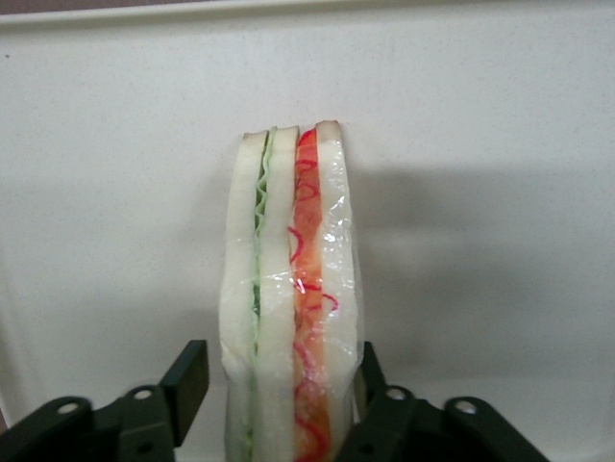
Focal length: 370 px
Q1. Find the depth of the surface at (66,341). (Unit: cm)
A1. 21.9

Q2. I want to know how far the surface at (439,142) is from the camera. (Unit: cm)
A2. 17.6

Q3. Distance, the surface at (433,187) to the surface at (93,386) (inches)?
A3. 9.1

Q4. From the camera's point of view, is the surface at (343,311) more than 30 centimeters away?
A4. nope

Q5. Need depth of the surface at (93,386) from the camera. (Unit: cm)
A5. 22.8

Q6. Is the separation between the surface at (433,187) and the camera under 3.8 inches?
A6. nope

